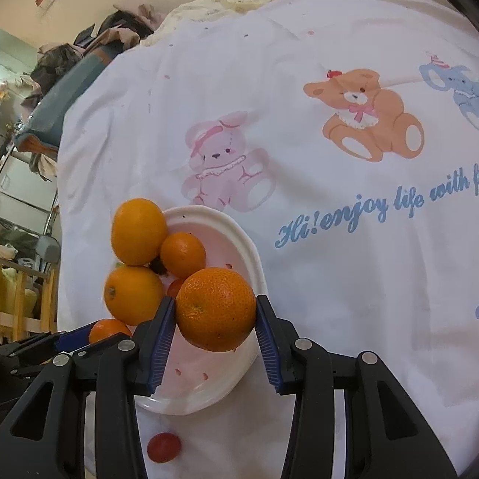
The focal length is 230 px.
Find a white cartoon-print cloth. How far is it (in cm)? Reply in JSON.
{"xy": [354, 130], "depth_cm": 15.7}
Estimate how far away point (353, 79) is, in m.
0.164
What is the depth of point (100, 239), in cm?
29.5
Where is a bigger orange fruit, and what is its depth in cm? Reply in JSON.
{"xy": [216, 302], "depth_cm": 10.3}
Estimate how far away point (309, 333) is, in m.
0.140
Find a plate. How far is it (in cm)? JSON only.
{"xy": [198, 377], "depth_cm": 17.2}
